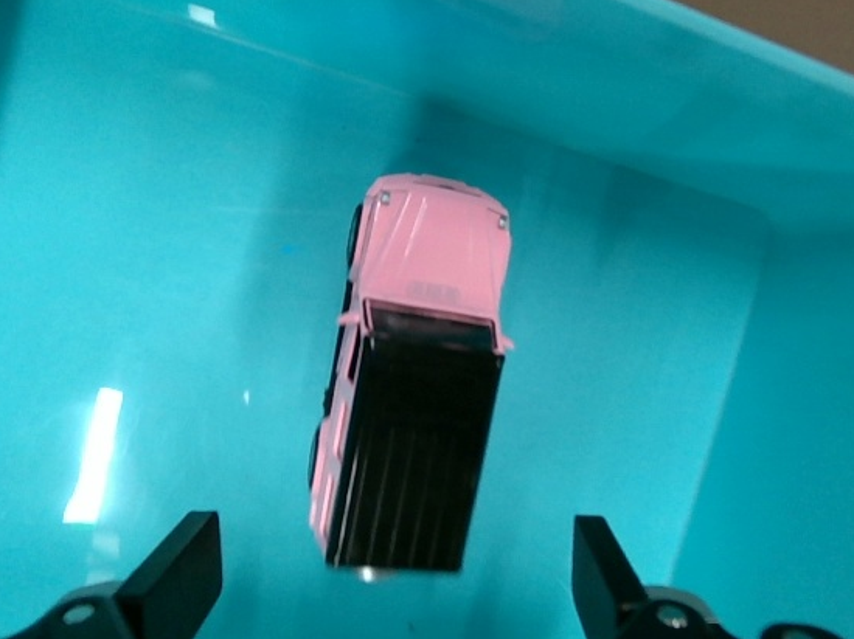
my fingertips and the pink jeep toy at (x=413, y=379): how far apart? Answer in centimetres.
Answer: 4.1 cm
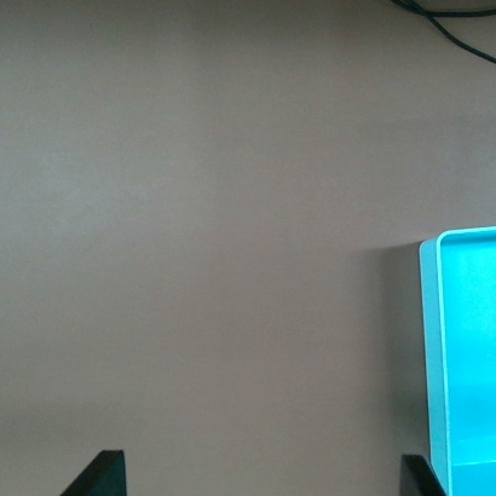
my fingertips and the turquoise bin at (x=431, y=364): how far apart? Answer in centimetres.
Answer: 43.6 cm
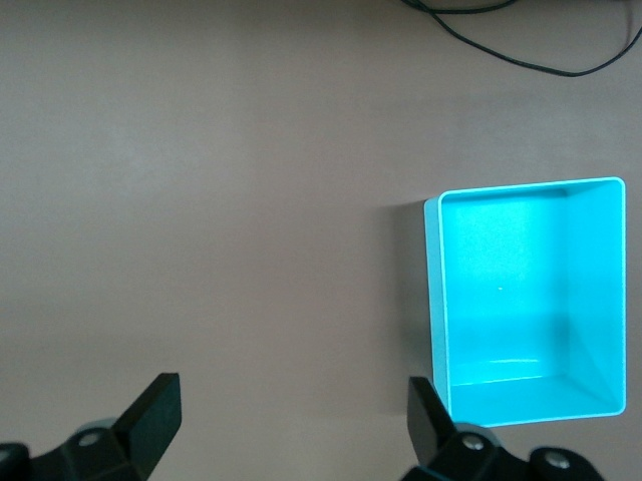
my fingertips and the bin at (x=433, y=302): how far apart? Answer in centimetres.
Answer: 43.6 cm
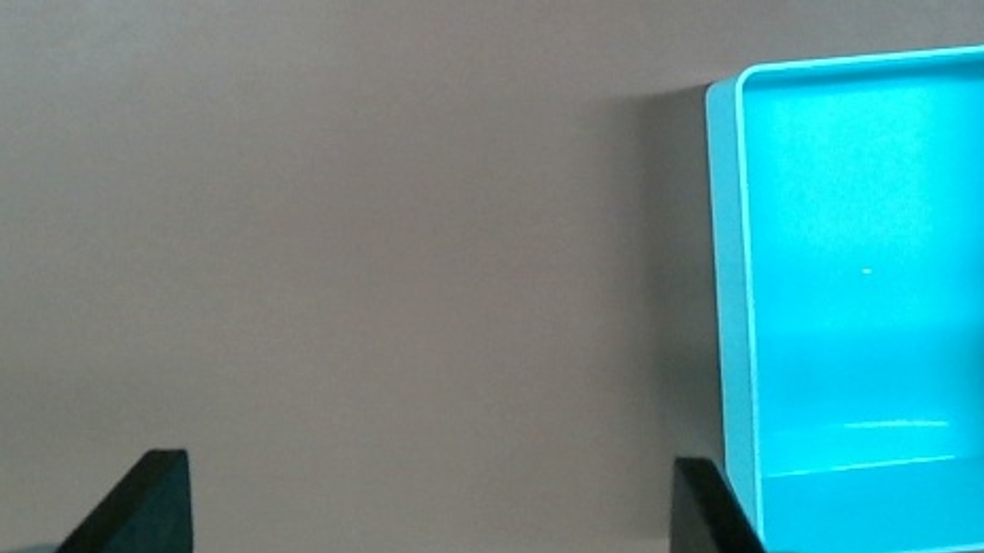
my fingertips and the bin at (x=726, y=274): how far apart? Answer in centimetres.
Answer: 43.0 cm
